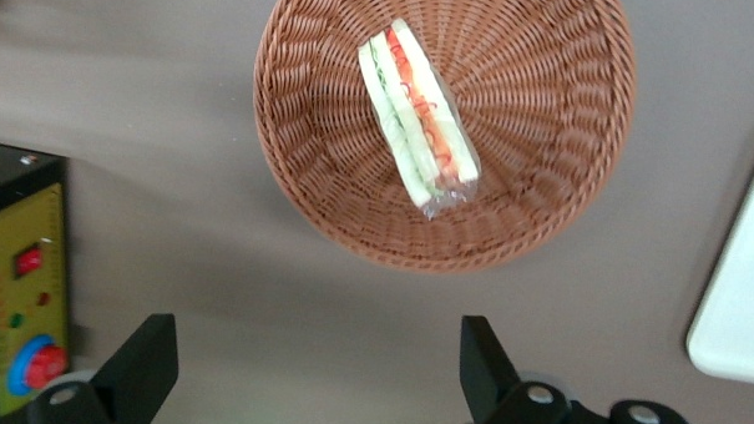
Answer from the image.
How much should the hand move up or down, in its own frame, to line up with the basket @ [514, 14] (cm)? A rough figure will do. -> up 14 cm
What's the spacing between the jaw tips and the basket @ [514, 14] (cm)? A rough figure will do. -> 32 cm
